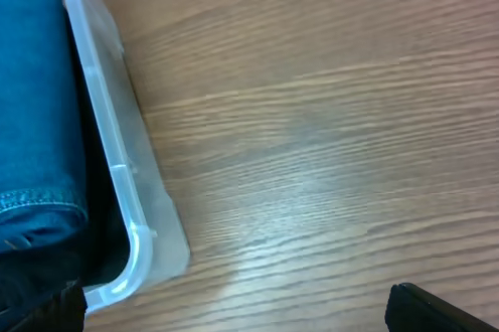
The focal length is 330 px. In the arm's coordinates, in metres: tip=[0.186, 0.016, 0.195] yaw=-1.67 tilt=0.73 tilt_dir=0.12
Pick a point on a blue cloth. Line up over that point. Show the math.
Blue cloth: at (2, 204)
Where the gripper would land: (278, 282)
Error right in the image ~ -0.161 m
Error up in the image ~ 0.046 m
Image right, in the arm's axes = (cos(yaw), sin(yaw)) = (cos(-1.67), sin(-1.67)) = (-0.099, -0.995)
Image up, in the arm's axes = (-sin(yaw), cos(yaw)) = (0.995, -0.099)
Move = error right * image right + error up * image up = -0.161 * (-0.099, -0.995) + 0.046 * (0.995, -0.099) = (0.062, 0.156) m
Target = tip + move = (0.186, 0.016) + (0.062, 0.156) = (0.248, 0.172) m
Length of the move = sqrt(0.062**2 + 0.156**2) = 0.168 m
Lined up already (within 0.02 m)? 0.168 >= 0.02, so no
